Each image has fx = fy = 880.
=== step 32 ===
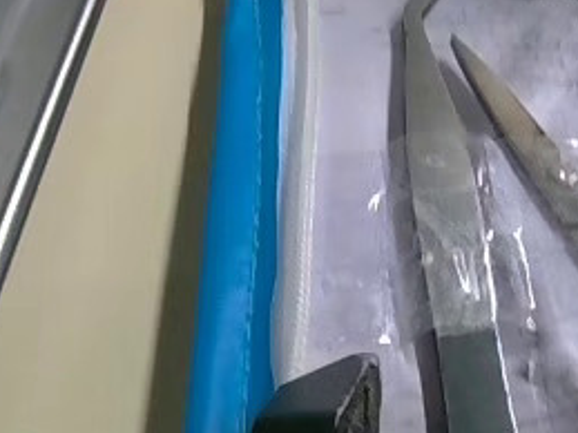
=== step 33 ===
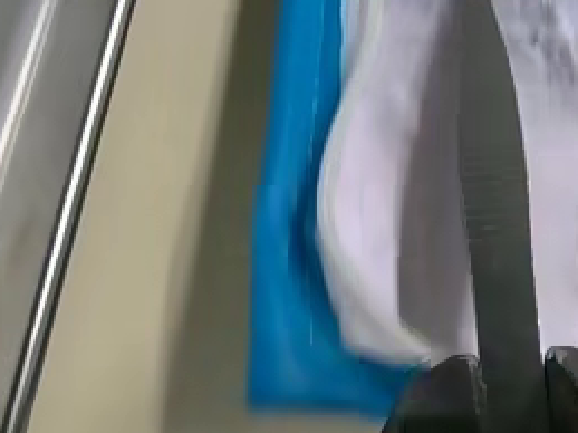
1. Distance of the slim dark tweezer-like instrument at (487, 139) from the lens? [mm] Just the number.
108
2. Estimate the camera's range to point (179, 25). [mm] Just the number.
179
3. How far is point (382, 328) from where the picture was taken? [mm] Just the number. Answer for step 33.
119
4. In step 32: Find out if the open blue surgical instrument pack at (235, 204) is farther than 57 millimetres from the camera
yes
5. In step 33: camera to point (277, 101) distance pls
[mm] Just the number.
143
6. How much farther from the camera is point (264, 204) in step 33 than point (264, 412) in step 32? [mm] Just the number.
56
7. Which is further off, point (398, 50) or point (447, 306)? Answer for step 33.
point (398, 50)
